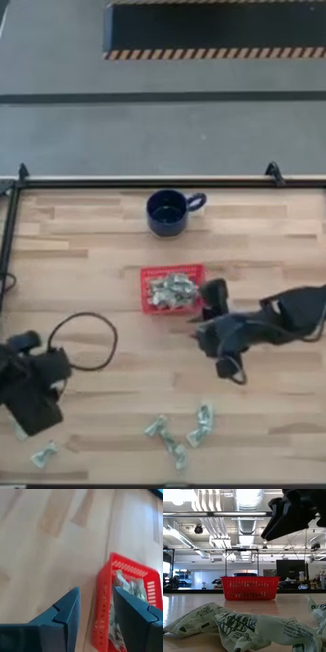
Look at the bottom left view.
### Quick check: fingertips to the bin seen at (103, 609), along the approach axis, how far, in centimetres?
around 8.0 cm

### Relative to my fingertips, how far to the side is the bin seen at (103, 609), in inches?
right by 0.5 in

